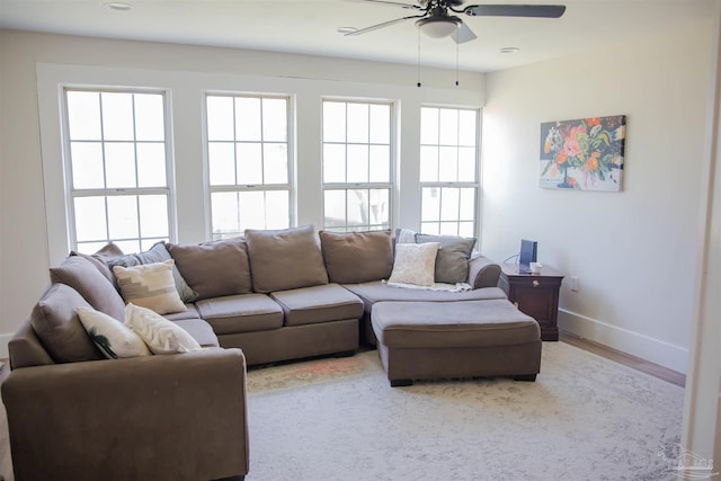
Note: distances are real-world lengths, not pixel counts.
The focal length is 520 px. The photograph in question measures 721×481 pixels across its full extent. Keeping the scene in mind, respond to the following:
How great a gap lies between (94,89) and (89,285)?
2082 millimetres

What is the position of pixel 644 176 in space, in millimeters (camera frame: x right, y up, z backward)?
(2121, 479, -3854)

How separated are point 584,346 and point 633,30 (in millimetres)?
2401

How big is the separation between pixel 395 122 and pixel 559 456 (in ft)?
11.4

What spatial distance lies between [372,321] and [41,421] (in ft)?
6.89

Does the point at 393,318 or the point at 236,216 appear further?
the point at 236,216

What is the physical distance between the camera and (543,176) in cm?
474

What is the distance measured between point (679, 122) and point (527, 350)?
193 cm

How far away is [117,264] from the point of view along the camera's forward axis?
11.4 feet

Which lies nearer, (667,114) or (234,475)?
(234,475)

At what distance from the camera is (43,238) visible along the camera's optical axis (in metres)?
3.96

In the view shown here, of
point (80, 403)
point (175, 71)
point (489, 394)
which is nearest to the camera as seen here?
point (80, 403)

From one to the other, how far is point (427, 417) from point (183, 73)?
3247 mm

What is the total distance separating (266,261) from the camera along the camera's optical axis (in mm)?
4164

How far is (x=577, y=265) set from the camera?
14.7ft

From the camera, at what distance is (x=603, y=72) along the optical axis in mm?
4129

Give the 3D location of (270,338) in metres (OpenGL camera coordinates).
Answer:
(-0.63, -0.69, -3.65)

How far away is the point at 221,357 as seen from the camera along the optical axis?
89.0 inches

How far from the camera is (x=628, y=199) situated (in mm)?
3996

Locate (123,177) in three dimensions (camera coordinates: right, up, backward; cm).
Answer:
(-194, 52, -422)

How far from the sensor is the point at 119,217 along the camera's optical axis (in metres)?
4.25

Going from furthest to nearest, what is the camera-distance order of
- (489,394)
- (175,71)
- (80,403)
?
(175,71) > (489,394) > (80,403)

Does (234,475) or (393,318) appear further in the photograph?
(393,318)
